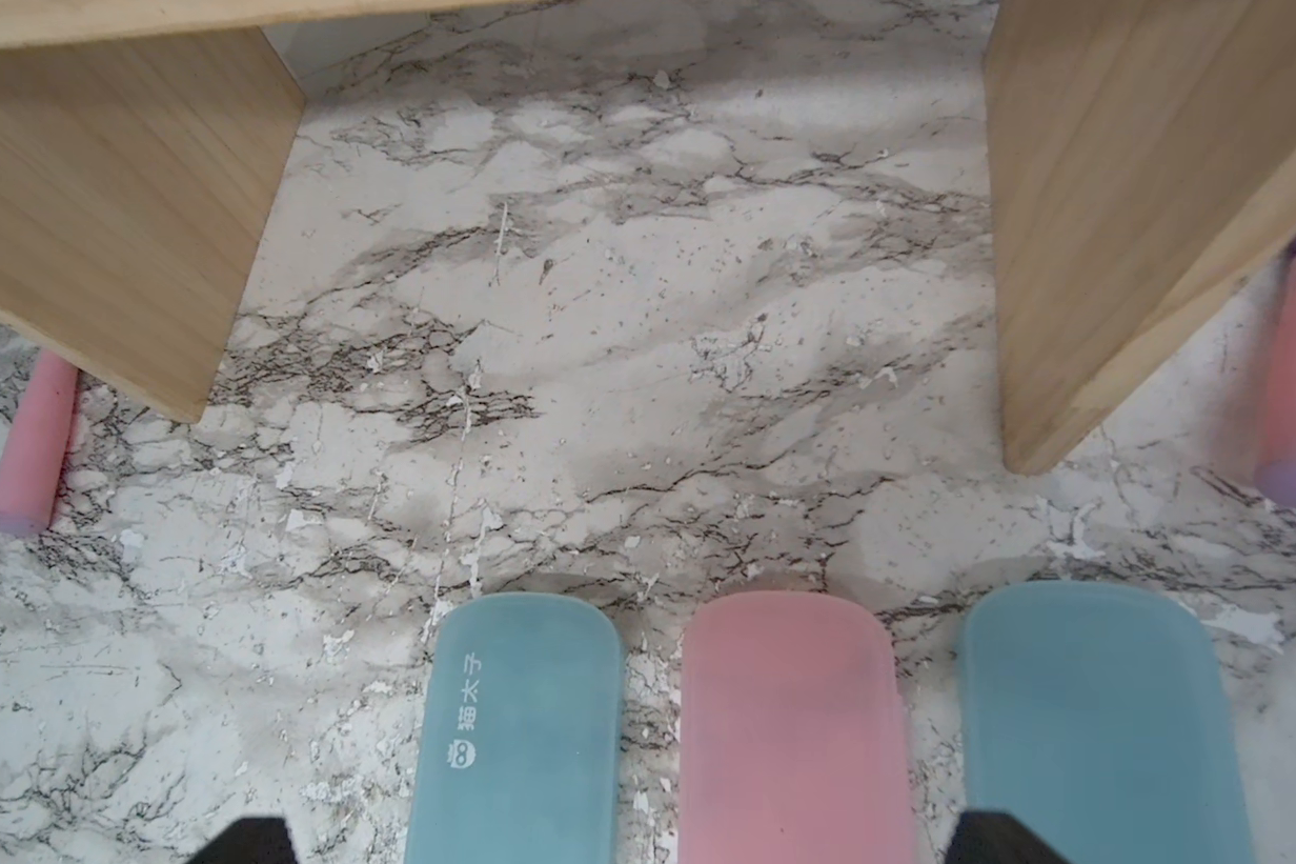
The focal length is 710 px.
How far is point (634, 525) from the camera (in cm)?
29.7
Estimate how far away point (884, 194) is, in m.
0.33
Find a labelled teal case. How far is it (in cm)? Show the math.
Position in the image: (512, 816)
Edges: (406, 840), (613, 857)
Size in the image = √((613 - 406)² + (857 - 840)²) = 208 px
Actual size ≈ 7.5 cm
Distance from the camera = focal length × actual size / size in the image = 710 × 7.5 / 208 = 25.6 cm
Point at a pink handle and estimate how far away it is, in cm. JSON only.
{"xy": [33, 445], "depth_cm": 35.2}
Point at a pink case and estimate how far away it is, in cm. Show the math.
Position in the image: (785, 816)
Edges: (678, 852), (914, 840)
Size in the image = √((914 - 678)² + (852 - 840)²) = 236 px
Actual size ≈ 7.8 cm
Distance from the camera = focal length × actual size / size in the image = 710 × 7.8 / 236 = 23.5 cm
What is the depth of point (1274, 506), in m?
0.25
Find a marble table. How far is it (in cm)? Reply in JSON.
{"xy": [567, 326], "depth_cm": 33.5}
